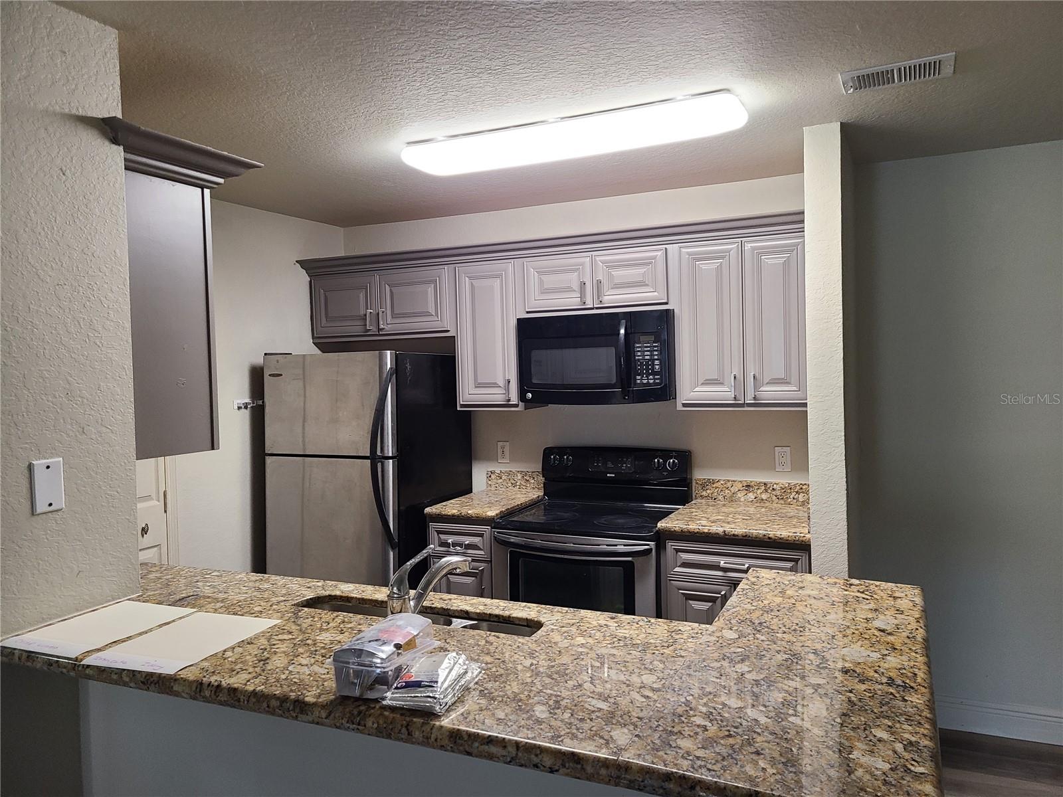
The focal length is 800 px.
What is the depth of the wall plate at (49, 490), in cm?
176.3
